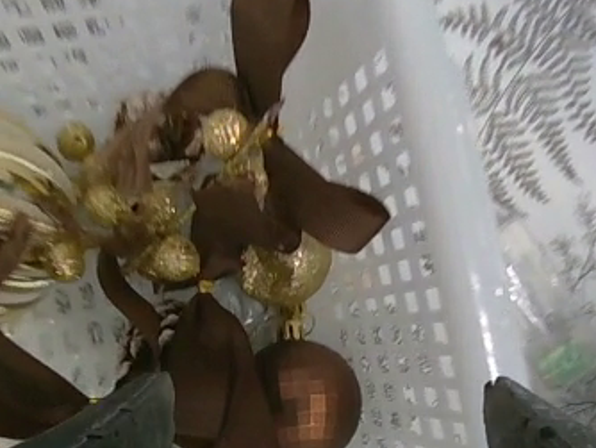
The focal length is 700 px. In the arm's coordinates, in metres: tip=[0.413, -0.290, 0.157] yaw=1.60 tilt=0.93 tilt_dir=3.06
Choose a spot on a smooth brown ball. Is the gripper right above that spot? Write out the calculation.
Smooth brown ball: pixel (309, 382)
Going straight down, the gripper lands at: (286, 370)
Offset right in the image ≈ 0.008 m
Offset up in the image ≈ -0.004 m
Image right, in the arm's axes = (cos(yaw), sin(yaw)) = (cos(1.60), sin(1.60)) = (-0.029, 1.000)
Image up, in the arm's axes = (-sin(yaw), cos(yaw)) = (-1.000, -0.029)
Move = offset right × image right + offset up × image up = 0.008 × (-0.029, 1.000) + (-0.004) × (-1.000, -0.029) = (0.004, 0.008) m
New position = tip + move = (0.413, -0.290) + (0.004, 0.008) = (0.417, -0.282) m
Distance to move = √(0.004² + 0.008²) = 0.009 m
Lined up (within 0.02 m)? 0.009 < 0.02, so yes
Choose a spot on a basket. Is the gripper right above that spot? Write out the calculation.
Basket: pixel (43, 0)
Going straight down, the gripper lands at: (286, 370)
Offset right in the image ≈ -0.077 m
Offset up in the image ≈ 0.110 m
Image right, in the arm's axes = (cos(yaw), sin(yaw)) = (cos(1.60), sin(1.60)) = (-0.029, 1.000)
Image up, in the arm's axes = (-sin(yaw), cos(yaw)) = (-1.000, -0.029)
Move = offset right × image right + offset up × image up = -0.077 × (-0.029, 1.000) + 0.110 × (-1.000, -0.029) = (-0.108, -0.080) m
New position = tip + move = (0.413, -0.290) + (-0.108, -0.080) = (0.305, -0.370) m
Distance to move = √((-0.108)² + (-0.080)²) = 0.134 m
Lined up (within 0.02 m)? 0.134 ≥ 0.02, so no
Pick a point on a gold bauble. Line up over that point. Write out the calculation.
Gold bauble: pixel (273, 277)
Going straight down, the gripper lands at: (286, 370)
Offset right in the image ≈ -0.005 m
Offset up in the image ≈ 0.033 m
Image right, in the arm's axes = (cos(yaw), sin(yaw)) = (cos(1.60), sin(1.60)) = (-0.029, 1.000)
Image up, in the arm's axes = (-sin(yaw), cos(yaw)) = (-1.000, -0.029)
Move = offset right × image right + offset up × image up = -0.005 × (-0.029, 1.000) + 0.033 × (-1.000, -0.029) = (-0.033, -0.006) m
New position = tip + move = (0.413, -0.290) + (-0.033, -0.006) = (0.380, -0.296) m
Distance to move = √((-0.033)² + (-0.006)²) = 0.034 m
Lined up before the move (within 0.02 m)? 0.034 ≥ 0.02, so no
